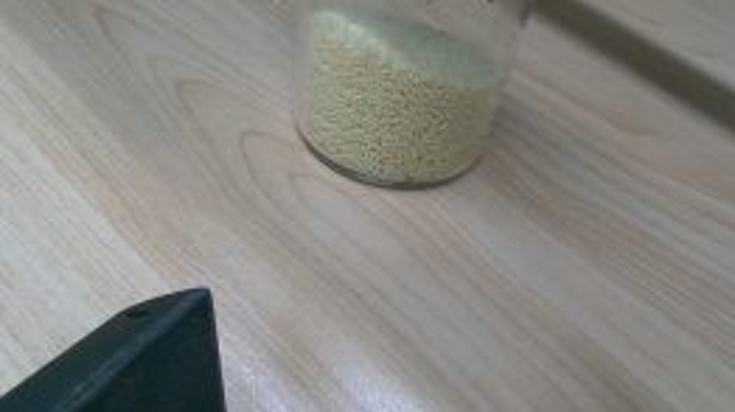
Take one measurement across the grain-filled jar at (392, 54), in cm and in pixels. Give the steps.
Actual span ≈ 5.4 cm
Edge pixels: (301, 51), (511, 60)
Apparent span = √((511 − 301)² + (60 − 51)²) = 210 px
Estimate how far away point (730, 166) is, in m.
0.224
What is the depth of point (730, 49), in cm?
30.4
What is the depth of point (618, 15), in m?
0.296
